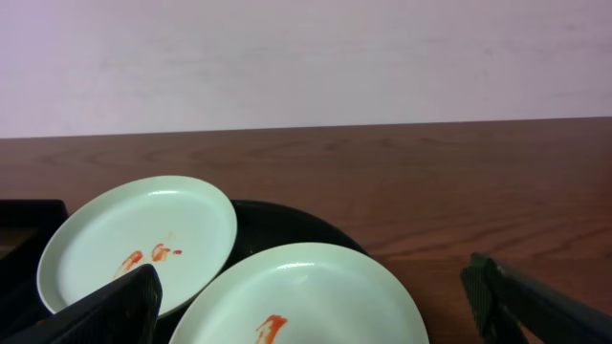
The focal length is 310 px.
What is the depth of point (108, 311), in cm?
7.2
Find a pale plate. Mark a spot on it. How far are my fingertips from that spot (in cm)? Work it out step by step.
Where the fingertips would meet: pixel (302, 284), depth ≈ 9.5 cm
Pale plate: pixel (170, 210), depth ≈ 35.7 cm
Ahead = object depth − fingertip depth = 35.7 − 9.5 = 26.2 cm
Right of the fingertips ≈ -15.3 cm
Down from the fingertips ≈ 1.1 cm
Distance = √(ahead² + right² + down²) = √(26.2² + (-15.3)² + 1.1²) = 30.4 cm
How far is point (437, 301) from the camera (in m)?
0.27
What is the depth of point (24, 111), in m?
0.63
